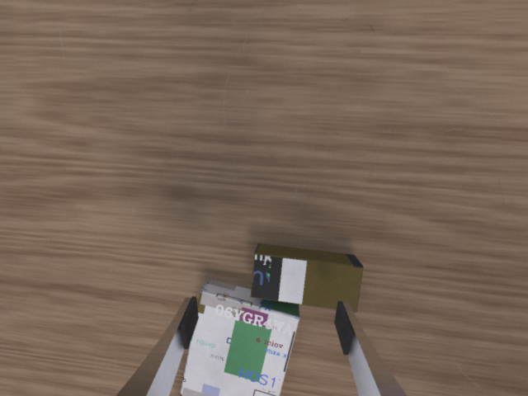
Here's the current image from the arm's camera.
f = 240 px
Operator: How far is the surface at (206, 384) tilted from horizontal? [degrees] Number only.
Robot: 0
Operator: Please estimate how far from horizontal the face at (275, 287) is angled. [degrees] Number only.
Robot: 0
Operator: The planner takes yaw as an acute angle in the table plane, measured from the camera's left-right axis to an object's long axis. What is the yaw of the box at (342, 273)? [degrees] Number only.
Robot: 5
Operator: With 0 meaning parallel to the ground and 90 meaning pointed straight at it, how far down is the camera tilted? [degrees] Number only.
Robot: 81
